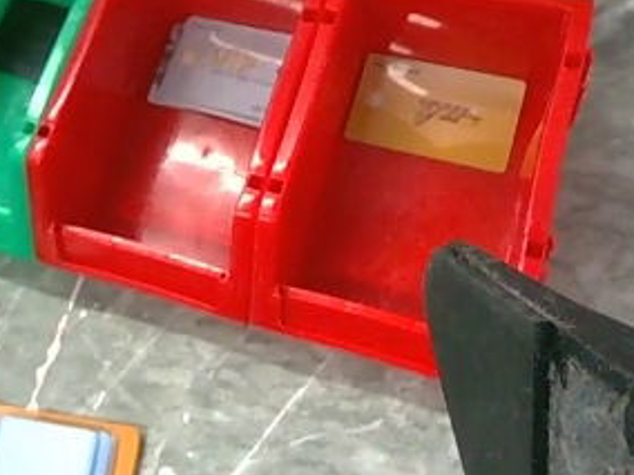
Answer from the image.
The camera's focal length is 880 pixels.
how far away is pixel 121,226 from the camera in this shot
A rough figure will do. I'd say 48 cm.
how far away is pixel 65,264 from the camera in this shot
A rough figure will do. I'd say 45 cm.
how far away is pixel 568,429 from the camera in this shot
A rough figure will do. I'd say 10 cm.
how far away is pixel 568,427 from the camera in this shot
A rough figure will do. I'd say 10 cm.
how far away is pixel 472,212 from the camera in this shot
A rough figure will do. I'd say 46 cm.
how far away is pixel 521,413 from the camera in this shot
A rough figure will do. I'd say 11 cm.
